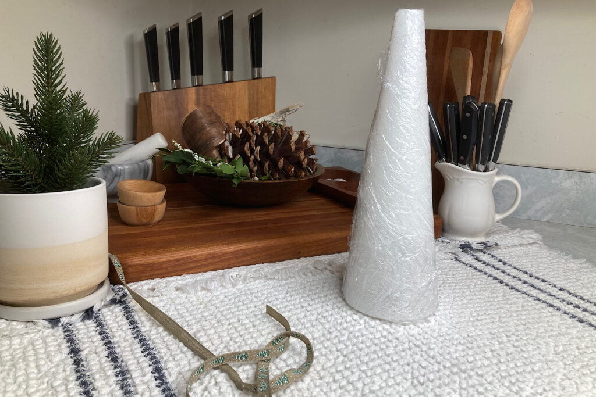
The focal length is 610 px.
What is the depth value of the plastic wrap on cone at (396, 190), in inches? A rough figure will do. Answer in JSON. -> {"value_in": 30}
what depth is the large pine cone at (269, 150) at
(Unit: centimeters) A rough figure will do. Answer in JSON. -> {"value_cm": 104}
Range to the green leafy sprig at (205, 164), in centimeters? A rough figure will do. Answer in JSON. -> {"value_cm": 103}
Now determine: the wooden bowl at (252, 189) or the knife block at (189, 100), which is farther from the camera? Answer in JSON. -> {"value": "knife block"}
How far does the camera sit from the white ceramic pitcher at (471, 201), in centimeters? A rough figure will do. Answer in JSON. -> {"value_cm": 105}
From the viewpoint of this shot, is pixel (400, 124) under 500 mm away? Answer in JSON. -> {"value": false}
